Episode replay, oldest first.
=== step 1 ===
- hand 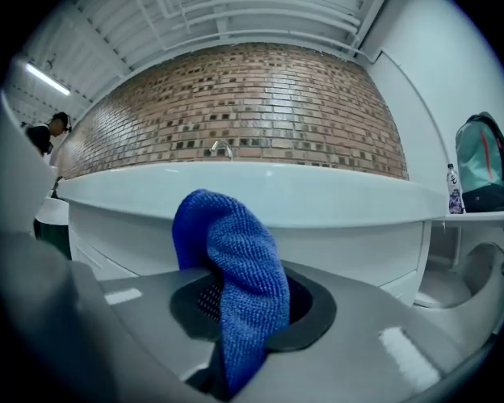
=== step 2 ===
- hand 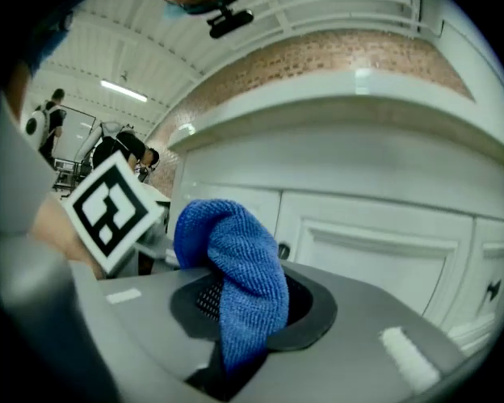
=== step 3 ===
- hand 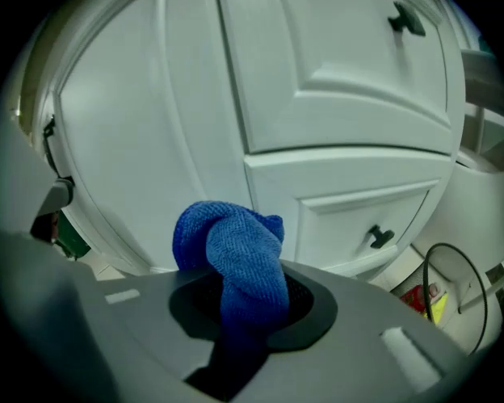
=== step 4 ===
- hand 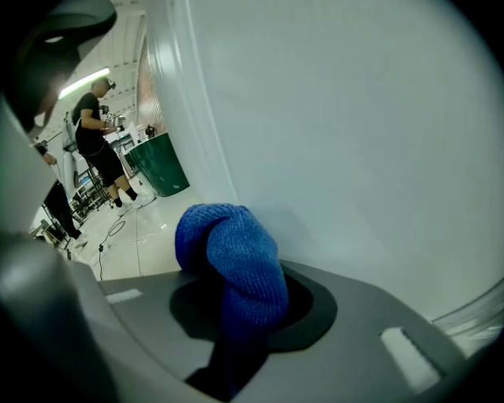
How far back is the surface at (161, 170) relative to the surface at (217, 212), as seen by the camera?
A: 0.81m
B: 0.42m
A: 0.81m
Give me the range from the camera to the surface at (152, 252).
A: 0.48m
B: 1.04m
A: 0.48m
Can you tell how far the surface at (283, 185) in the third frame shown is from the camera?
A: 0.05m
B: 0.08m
B: 0.08m
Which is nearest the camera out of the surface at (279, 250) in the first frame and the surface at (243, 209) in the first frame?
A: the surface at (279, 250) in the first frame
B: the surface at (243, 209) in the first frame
B: the surface at (243, 209) in the first frame
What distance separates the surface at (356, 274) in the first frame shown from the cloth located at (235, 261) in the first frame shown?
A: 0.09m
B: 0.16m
B: 0.16m
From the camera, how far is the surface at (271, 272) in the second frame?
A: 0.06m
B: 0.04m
A: 0.06m
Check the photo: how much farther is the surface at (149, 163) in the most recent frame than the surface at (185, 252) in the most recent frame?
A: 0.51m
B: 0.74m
B: 0.74m
